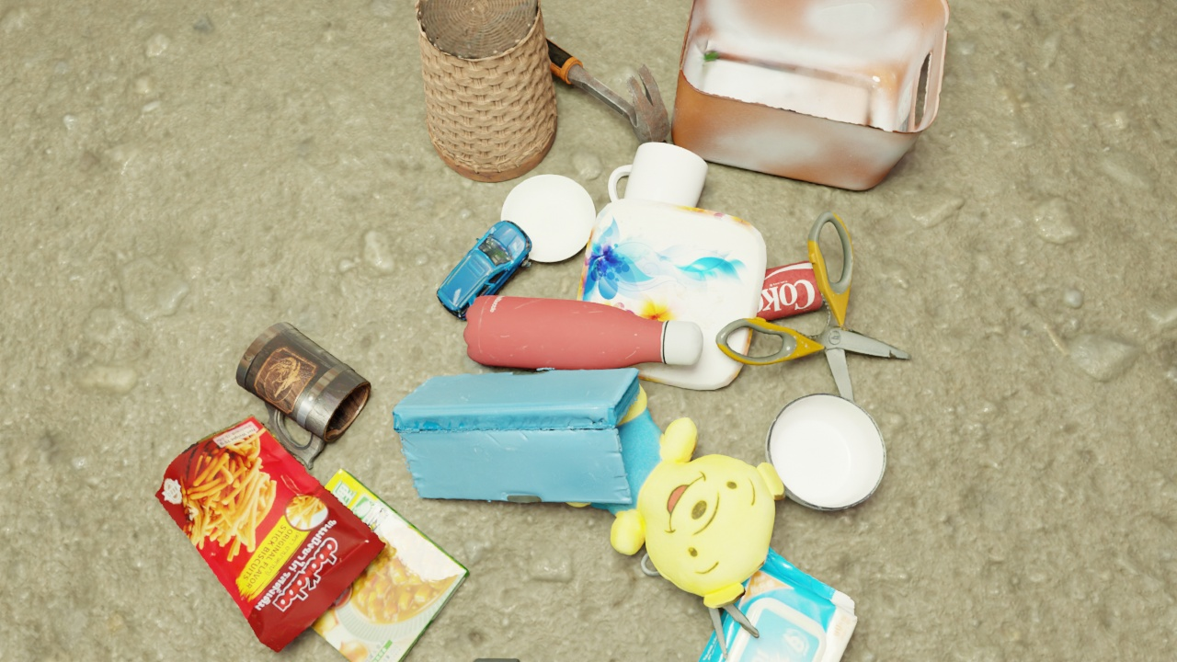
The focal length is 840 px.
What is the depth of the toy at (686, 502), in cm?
80.8
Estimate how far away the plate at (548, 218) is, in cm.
93.7
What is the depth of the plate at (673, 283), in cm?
87.4
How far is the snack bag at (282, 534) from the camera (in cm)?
81.8
